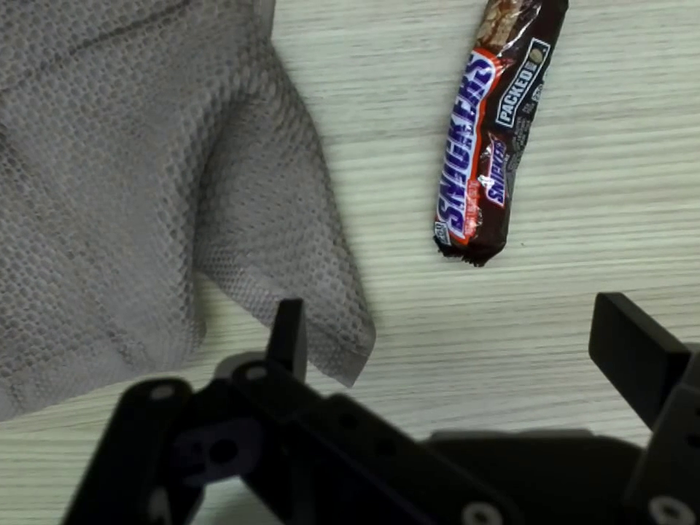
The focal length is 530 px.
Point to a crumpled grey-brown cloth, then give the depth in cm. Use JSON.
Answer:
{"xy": [95, 204], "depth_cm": 24.7}

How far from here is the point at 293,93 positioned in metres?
0.229

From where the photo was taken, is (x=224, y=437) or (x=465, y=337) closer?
(x=224, y=437)

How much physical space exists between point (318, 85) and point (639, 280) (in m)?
0.177

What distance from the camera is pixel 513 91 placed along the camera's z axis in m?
0.224

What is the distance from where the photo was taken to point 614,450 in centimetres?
9.0

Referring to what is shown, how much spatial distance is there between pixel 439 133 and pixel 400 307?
0.278ft

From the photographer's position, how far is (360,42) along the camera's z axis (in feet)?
0.801

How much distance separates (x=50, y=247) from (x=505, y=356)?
0.228 m

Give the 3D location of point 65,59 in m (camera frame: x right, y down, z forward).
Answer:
(-0.125, -0.090, 0.234)

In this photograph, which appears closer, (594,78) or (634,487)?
(634,487)

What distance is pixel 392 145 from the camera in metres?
0.250

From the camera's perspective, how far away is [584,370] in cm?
25.8

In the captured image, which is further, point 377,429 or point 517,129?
point 517,129

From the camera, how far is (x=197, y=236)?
0.847 feet

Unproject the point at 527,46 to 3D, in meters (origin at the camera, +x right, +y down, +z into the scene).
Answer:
(0.072, -0.088, 0.216)

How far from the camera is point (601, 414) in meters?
0.261

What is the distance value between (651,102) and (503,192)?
8.4cm
